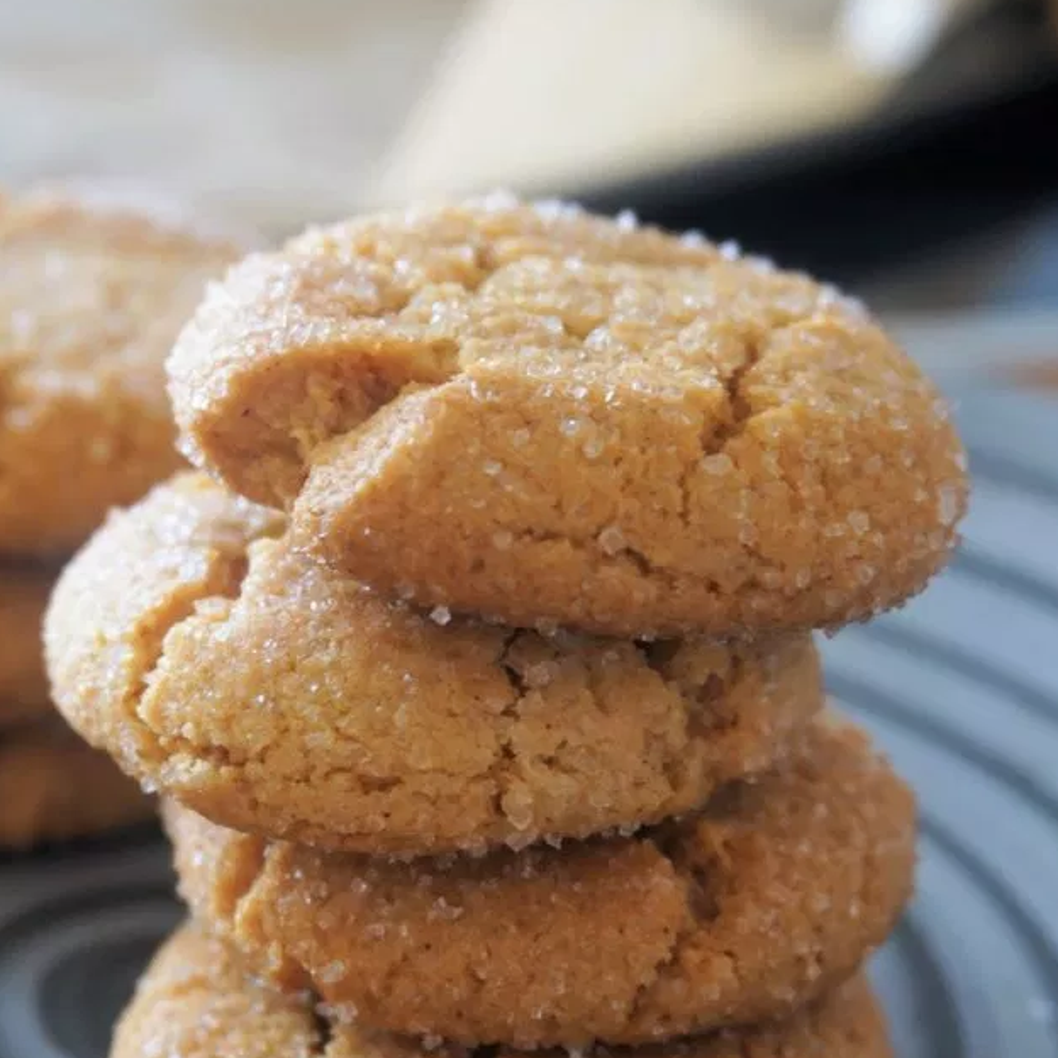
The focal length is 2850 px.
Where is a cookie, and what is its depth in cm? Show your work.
Position in the image: (575, 421)
Endpoints: (175, 346), (962, 495)
Apparent size = sqrt((962 - 175)**2 + (495 - 346)**2) = 801 px
Real size ~ 6.9 cm
Distance from the camera = focal length * real size / apparent size = 2850 * 6.9 / 801 = 24.6 cm
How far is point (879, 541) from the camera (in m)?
0.246
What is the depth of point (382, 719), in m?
0.247
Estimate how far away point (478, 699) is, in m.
0.250
